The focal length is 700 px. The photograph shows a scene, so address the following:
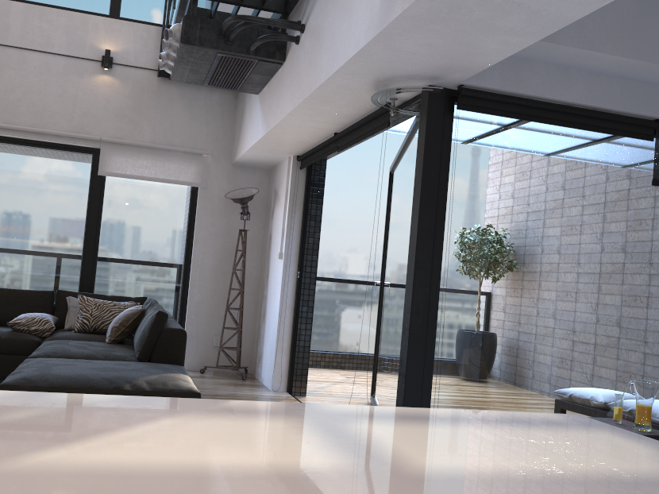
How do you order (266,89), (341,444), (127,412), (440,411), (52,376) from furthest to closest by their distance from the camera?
1. (266,89)
2. (52,376)
3. (440,411)
4. (127,412)
5. (341,444)

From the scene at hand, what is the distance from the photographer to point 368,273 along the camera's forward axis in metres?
44.3

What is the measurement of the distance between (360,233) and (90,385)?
135 feet

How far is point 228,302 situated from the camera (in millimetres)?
6714

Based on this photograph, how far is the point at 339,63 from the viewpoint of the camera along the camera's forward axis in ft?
11.6

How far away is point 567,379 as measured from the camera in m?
3.94

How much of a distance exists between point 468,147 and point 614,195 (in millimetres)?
949

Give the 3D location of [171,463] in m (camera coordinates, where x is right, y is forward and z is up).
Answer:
(-0.22, 0.98, -0.30)

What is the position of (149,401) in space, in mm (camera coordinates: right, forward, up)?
(-364, 1418, -313)

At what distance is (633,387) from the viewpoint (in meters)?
4.06

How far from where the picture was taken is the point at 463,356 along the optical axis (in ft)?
12.3

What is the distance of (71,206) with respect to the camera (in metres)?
6.62

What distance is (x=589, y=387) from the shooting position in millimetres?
3979

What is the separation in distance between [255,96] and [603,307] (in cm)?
333

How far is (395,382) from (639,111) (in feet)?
6.81

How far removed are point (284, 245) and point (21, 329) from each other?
2218mm

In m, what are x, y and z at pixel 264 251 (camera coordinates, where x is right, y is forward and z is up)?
(-0.64, 6.93, -0.04)

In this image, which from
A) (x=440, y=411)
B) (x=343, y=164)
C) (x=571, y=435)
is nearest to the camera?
(x=571, y=435)

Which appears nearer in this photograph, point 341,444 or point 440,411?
point 341,444

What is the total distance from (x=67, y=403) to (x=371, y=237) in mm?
43215

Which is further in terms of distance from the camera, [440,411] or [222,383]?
[222,383]

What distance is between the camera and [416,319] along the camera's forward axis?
12.0 feet

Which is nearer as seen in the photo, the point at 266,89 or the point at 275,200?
the point at 266,89
